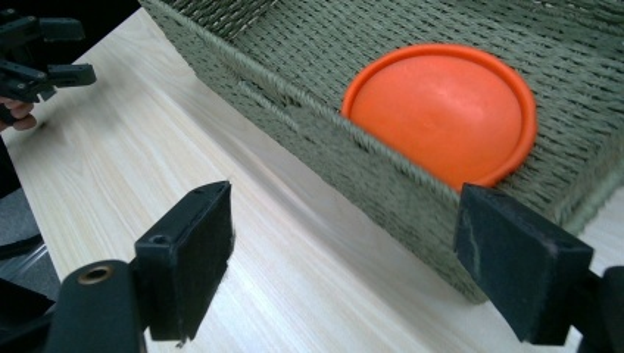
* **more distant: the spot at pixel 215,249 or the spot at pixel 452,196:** The spot at pixel 452,196.
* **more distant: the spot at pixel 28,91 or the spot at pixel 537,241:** The spot at pixel 28,91.
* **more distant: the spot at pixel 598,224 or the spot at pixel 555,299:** The spot at pixel 598,224.
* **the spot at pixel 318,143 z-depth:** 8.3 inches.
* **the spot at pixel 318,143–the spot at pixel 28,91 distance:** 13.4 inches.
